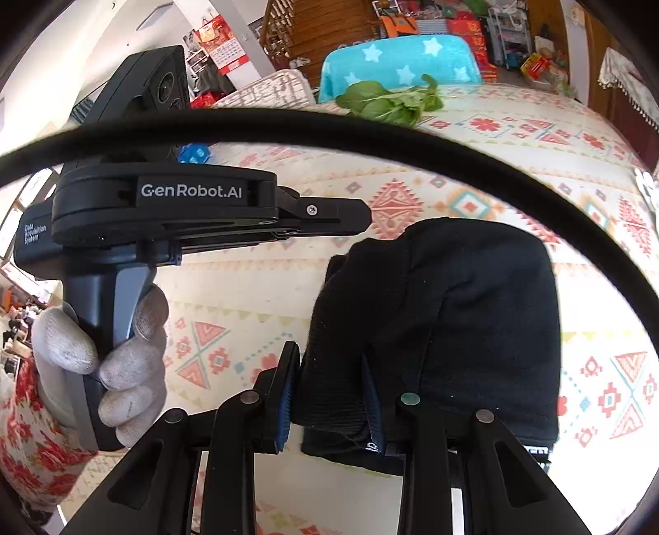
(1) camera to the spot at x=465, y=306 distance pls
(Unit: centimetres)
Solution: The spot at x=465, y=306 has a depth from the camera of 13.1 cm.
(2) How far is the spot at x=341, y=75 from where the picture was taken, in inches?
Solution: The camera sees the spot at x=341, y=75 at a depth of 22.1 in.
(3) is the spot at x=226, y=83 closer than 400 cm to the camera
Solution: Yes.
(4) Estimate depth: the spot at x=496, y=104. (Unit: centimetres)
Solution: The spot at x=496, y=104 appears at a camera distance of 32.5 cm.
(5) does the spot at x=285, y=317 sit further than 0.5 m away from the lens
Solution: No.
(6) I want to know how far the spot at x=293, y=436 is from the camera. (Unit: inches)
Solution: In this image, the depth of the spot at x=293, y=436 is roughly 7.9 in.
